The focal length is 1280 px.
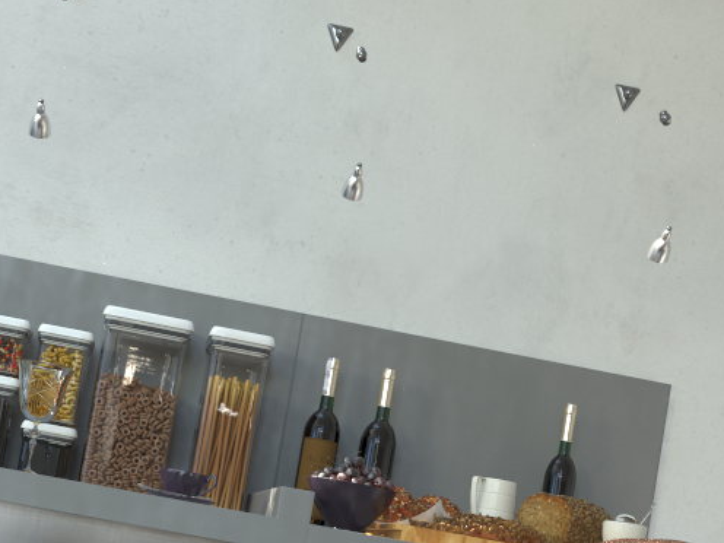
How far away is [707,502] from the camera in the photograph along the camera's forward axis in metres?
2.67

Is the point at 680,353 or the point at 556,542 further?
the point at 680,353

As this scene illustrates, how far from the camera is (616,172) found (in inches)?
109

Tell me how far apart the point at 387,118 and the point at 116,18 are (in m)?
0.58

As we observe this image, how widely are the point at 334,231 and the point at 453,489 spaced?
1.87 ft

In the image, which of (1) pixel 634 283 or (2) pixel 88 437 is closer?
(2) pixel 88 437

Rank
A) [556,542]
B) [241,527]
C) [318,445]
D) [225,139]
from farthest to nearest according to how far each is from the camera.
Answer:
[225,139], [318,445], [556,542], [241,527]

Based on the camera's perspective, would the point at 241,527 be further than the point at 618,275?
No

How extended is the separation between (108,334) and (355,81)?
0.75 m

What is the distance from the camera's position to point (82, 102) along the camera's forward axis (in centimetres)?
259

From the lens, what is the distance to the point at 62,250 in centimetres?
253

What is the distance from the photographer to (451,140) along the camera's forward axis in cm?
272

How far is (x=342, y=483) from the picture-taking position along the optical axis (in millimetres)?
2001

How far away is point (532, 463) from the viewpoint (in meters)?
2.61

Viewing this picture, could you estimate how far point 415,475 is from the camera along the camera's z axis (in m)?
2.56

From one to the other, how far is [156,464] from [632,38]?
4.39 feet

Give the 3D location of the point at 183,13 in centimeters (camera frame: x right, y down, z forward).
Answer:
(-35, -51, 266)

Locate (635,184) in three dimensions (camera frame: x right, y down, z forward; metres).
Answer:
(0.56, -0.17, 2.77)

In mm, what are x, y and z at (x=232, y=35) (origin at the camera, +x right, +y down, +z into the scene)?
(-257, -468, 2674)

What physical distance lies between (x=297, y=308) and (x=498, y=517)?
67 cm

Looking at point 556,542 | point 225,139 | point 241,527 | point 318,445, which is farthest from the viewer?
point 225,139

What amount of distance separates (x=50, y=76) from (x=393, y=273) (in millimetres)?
786

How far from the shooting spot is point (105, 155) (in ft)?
8.46
